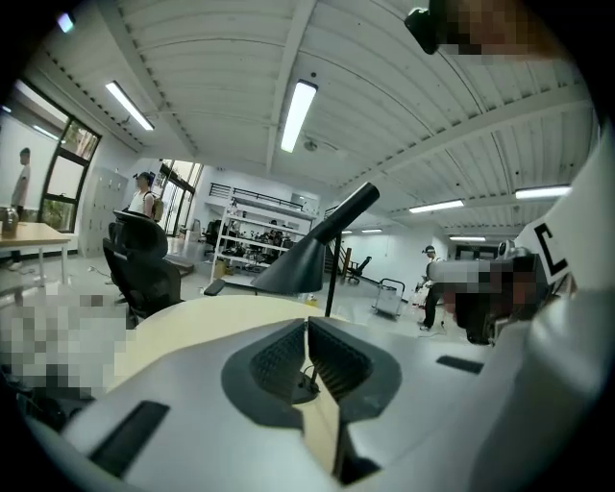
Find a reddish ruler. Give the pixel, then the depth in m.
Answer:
This image doesn't seem to have a reddish ruler in it.
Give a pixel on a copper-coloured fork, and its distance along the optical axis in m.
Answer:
There isn't a copper-coloured fork in this view.
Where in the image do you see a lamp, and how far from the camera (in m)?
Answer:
(317,253), 0.30 metres
